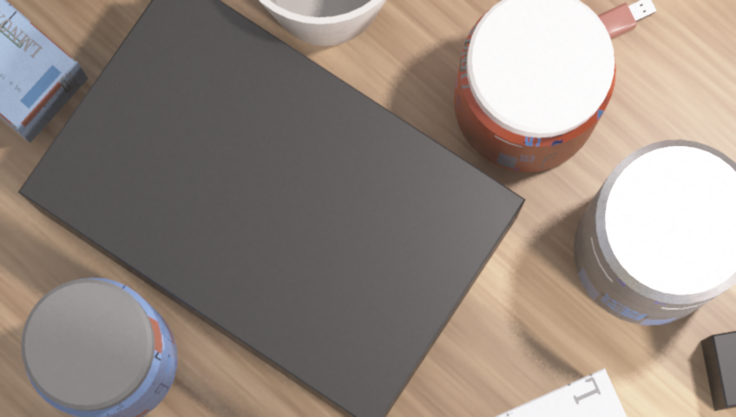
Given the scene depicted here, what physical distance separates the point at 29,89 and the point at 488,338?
0.26 meters

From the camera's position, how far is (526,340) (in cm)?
100.1

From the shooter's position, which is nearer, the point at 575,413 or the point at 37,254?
the point at 575,413

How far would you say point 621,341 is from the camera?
1000 millimetres

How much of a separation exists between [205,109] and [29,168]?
4.53 inches

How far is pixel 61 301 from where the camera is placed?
906 millimetres

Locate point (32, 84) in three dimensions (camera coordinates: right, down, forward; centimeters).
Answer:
(-16.2, -6.0, 98.2)

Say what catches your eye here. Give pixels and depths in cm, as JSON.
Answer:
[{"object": "jar", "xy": [534, 82], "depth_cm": 92.1}, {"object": "can", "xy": [660, 233], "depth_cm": 89.7}]

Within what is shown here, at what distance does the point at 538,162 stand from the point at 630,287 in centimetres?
10.7

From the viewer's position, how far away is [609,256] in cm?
89.8

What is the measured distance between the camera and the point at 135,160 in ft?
3.11

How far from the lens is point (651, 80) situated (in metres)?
1.02

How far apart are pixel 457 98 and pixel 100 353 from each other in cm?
21.4

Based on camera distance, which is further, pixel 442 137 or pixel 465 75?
pixel 442 137

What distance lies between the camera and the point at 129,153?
3.112 ft

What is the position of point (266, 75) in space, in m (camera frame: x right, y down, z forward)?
(-0.048, -0.063, 0.954)

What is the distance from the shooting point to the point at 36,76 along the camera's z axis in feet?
3.22
